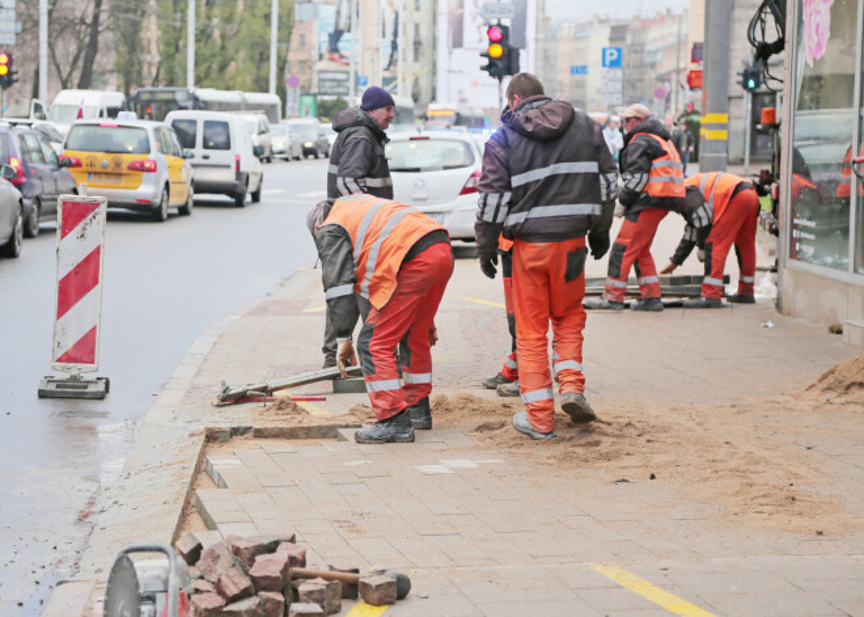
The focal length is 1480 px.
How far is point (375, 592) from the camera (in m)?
4.89
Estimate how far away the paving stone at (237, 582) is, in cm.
475.4
